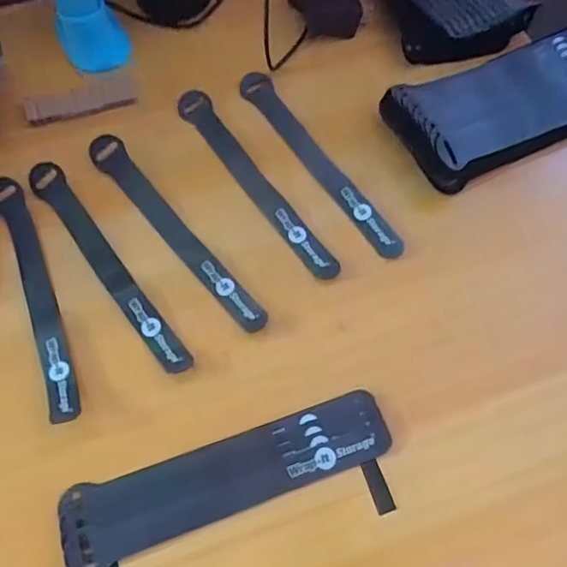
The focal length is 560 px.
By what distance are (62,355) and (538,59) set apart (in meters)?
0.45

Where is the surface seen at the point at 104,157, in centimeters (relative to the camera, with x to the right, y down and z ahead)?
(-14.4, -10.1, 44.6)

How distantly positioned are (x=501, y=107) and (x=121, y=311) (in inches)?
13.17

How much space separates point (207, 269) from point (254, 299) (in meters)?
0.04

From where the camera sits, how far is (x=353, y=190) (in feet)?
1.42

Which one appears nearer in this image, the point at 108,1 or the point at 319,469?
the point at 319,469

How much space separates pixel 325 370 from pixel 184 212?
162 millimetres

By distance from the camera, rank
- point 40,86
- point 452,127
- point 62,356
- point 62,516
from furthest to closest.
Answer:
point 40,86 > point 452,127 > point 62,356 > point 62,516

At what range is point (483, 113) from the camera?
1.436ft

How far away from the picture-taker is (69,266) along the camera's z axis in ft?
1.34

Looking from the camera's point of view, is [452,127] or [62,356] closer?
[62,356]

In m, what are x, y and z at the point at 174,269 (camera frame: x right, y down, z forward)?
(-0.080, -0.010, 0.406)

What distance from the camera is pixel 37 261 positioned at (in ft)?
1.35

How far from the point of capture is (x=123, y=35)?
521mm

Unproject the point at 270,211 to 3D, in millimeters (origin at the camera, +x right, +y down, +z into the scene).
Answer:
(-10, -55, 424)

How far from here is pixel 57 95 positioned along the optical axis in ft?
1.59

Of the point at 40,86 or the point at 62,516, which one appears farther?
the point at 40,86

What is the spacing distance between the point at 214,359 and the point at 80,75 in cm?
31.0

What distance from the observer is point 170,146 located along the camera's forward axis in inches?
17.70

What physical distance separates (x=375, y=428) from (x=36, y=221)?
11.48 inches

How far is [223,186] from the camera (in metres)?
0.43

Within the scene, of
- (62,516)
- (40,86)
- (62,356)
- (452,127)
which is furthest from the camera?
(40,86)

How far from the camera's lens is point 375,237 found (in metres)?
0.41
